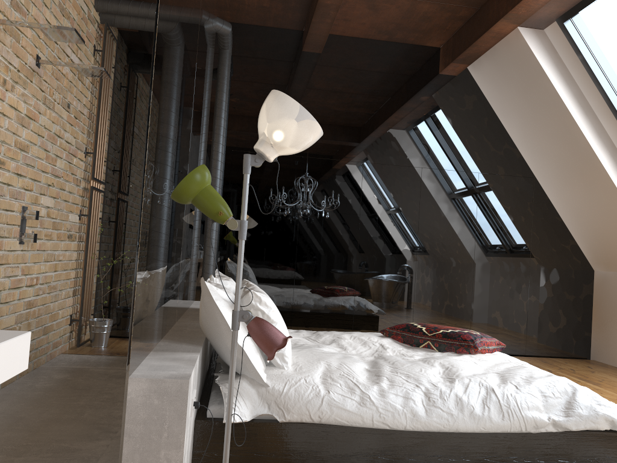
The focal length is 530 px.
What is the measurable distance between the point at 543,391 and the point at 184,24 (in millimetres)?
2539

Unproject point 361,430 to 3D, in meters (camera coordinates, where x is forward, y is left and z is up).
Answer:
(2.45, -0.24, -0.91)

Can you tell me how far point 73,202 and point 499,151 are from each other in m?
4.44

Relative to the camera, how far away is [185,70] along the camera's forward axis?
2786 mm

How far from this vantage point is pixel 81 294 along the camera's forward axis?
471cm

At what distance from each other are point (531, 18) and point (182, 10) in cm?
350

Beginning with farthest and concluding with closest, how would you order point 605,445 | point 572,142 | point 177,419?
point 572,142 > point 605,445 > point 177,419

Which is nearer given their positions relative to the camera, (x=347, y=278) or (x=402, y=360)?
(x=402, y=360)

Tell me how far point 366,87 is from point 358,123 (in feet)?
1.34

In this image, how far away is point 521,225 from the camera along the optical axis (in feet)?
19.7

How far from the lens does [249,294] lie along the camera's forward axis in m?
2.52

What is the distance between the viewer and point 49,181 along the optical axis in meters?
3.87

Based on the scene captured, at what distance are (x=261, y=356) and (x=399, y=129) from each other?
3.93 metres

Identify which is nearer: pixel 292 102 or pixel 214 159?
pixel 292 102

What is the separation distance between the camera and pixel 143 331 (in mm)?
2075

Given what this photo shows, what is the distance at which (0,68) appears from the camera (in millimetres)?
3010

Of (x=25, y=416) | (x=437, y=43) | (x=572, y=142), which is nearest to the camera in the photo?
(x=25, y=416)

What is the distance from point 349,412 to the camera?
2.42 m

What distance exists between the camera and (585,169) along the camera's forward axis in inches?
205

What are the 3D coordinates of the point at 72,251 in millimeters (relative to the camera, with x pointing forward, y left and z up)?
(4579, 2021, -168)

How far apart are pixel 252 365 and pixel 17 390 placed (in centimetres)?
183

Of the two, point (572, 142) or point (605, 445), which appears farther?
point (572, 142)

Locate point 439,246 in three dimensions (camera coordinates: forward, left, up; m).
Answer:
(5.87, -1.44, -0.17)
